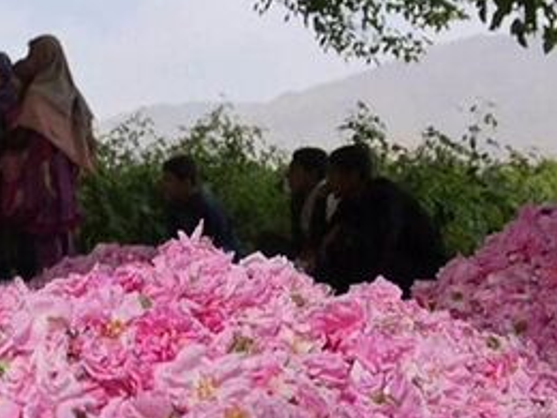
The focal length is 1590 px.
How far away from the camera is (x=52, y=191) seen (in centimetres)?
1103

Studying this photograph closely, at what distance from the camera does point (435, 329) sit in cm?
422

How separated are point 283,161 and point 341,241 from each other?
952cm

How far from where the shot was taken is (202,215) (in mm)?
10125

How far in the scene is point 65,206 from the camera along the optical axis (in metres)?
11.1

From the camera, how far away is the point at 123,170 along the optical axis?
1558 centimetres

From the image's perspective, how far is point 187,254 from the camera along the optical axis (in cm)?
378

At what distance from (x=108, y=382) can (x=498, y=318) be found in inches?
119

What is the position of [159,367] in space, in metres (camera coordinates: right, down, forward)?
(-0.23, 0.30, 3.03)

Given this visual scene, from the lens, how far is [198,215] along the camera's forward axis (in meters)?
10.1

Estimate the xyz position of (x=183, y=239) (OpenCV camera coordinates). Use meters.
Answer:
(-0.23, 0.07, 3.90)

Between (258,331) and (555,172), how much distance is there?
50.6 feet

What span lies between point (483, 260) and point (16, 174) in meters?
5.44

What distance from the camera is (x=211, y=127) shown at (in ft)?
57.8

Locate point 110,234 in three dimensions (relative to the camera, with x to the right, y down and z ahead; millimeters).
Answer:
(-1538, 237, 14558)

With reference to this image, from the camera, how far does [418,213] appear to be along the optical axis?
27.1 feet

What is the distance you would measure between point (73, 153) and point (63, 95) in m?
0.42
